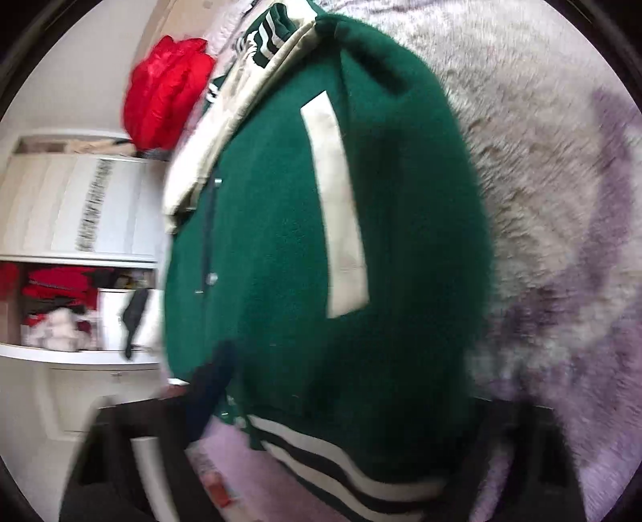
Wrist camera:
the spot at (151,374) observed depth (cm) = 140.3
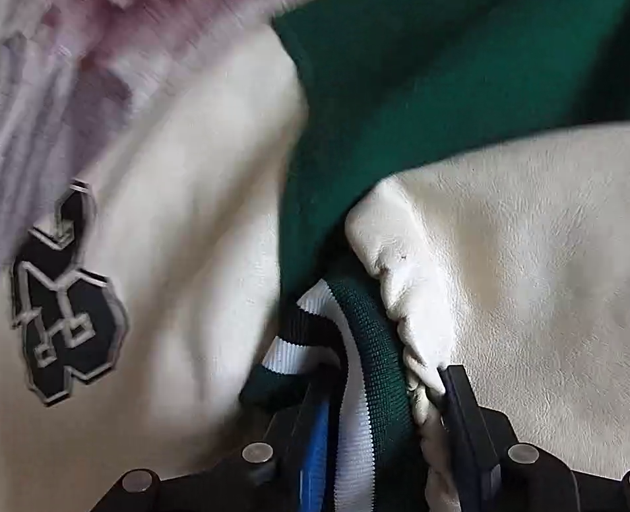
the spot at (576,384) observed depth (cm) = 10.1
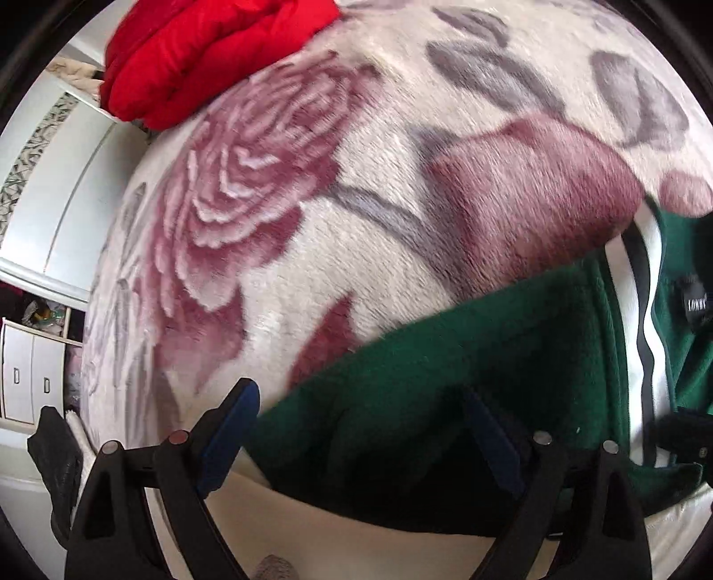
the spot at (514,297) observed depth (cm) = 13.3
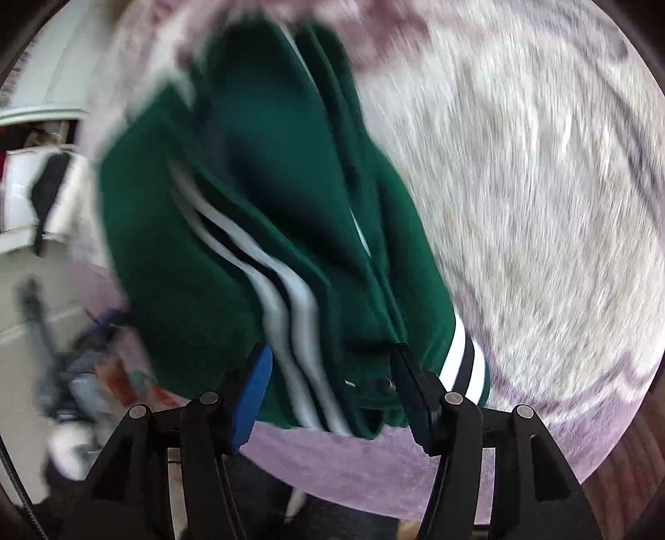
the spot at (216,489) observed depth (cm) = 4.1
